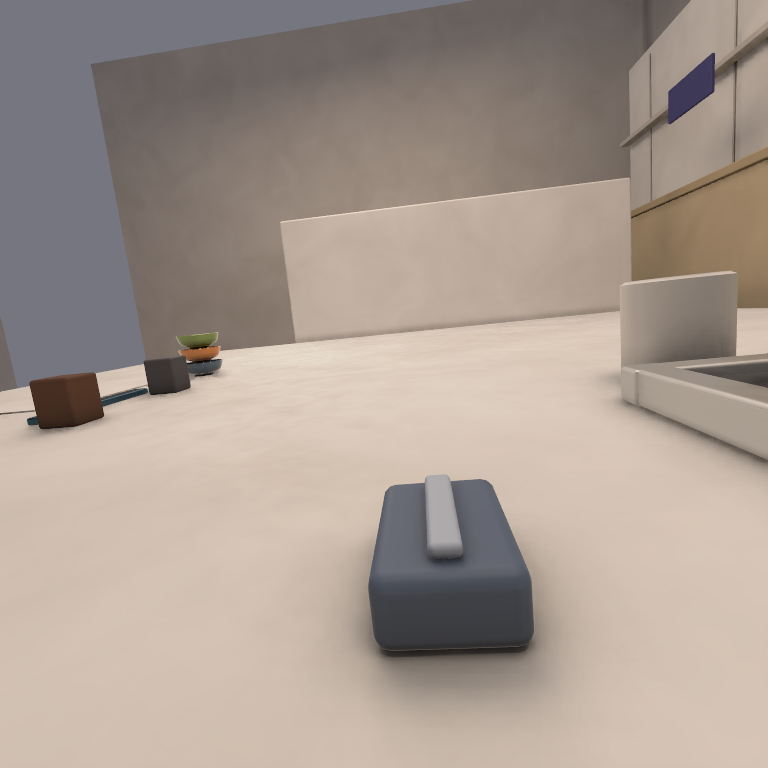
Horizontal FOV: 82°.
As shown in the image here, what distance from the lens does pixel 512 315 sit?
2.077 metres

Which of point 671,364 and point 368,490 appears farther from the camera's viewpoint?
point 671,364

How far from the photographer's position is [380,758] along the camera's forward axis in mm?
95

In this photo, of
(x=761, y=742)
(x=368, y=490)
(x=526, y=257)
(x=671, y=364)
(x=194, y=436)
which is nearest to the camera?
(x=761, y=742)

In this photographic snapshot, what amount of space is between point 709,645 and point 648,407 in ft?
0.846

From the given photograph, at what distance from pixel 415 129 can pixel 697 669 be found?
3851 millimetres

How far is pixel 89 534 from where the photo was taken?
22.2 cm

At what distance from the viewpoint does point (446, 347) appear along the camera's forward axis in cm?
107.1

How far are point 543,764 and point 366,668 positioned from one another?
0.156ft

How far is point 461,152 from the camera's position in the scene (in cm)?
338.3

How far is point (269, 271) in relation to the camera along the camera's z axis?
3643mm

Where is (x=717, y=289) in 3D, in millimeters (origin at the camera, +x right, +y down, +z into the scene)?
(292, -83, 386)

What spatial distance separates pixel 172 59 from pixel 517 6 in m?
2.634

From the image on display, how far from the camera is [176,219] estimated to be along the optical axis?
3633mm

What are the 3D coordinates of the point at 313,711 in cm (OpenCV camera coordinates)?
(-1.7, 8.0, 10.8)

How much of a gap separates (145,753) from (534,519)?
5.98 inches

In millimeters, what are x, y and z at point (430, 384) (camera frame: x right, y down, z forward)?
(59, 1, 564)

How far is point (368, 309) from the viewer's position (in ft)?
6.970

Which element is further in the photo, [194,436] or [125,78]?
[125,78]

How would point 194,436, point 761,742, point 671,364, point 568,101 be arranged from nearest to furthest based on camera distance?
point 761,742 < point 671,364 < point 194,436 < point 568,101

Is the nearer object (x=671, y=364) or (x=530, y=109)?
(x=671, y=364)

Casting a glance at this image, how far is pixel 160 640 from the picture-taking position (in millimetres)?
139

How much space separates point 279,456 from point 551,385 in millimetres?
305
